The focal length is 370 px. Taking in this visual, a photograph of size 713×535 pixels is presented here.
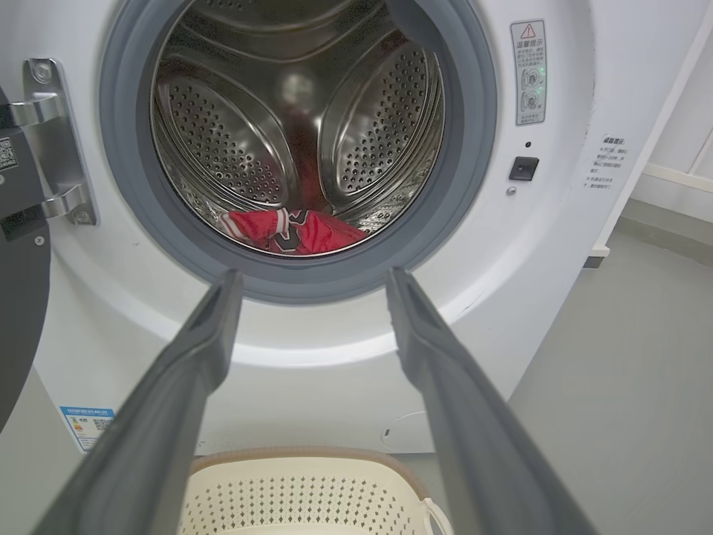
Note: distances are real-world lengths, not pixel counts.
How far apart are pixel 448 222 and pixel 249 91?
0.454 metres

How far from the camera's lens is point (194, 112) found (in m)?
0.626

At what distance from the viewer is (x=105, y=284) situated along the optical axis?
1.154 ft

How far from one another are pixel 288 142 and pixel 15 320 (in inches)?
20.66

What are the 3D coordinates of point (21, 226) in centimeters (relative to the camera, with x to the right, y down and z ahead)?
(-25.4, -3.1, 24.8)

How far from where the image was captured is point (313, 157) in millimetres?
705

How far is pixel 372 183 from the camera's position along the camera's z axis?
29.48 inches

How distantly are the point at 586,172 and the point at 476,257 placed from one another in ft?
0.411

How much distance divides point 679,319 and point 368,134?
0.989 meters

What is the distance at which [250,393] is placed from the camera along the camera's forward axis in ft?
1.490

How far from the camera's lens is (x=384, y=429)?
53.4cm

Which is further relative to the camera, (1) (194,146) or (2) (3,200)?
(1) (194,146)

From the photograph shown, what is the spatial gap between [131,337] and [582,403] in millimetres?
802

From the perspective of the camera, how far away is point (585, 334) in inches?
36.68

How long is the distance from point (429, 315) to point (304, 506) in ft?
1.627

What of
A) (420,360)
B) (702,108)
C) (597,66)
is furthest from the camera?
(702,108)

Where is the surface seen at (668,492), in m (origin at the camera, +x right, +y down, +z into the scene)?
(0.503, 0.364, 0.614)

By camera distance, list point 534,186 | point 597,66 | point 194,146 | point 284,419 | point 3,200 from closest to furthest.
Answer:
1. point 3,200
2. point 597,66
3. point 534,186
4. point 284,419
5. point 194,146

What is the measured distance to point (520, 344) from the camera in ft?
1.525

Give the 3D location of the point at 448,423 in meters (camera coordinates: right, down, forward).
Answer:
(0.016, 0.027, 0.066)

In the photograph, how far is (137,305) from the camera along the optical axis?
0.375 m

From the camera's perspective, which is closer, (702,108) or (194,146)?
(194,146)
